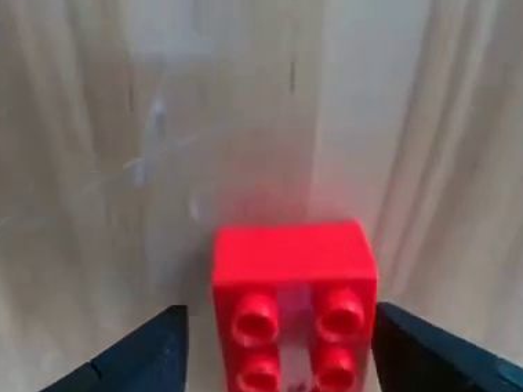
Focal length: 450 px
The distance separating the oblong red block located at x=291, y=342 from the fingertips is 14 mm.
